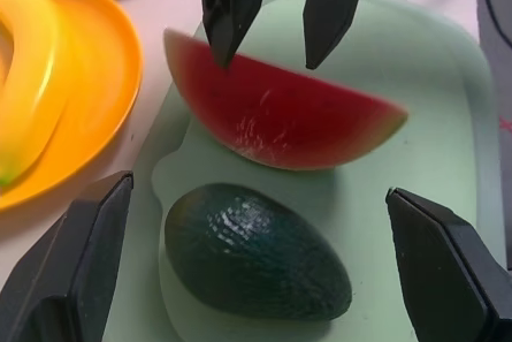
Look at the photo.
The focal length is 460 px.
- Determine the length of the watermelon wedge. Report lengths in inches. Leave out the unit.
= 4.2
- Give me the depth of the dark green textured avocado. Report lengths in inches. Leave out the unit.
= 7.4
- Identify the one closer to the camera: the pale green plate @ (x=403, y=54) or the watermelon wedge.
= watermelon wedge
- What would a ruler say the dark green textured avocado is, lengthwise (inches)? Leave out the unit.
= 3.7
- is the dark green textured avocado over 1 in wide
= Yep.
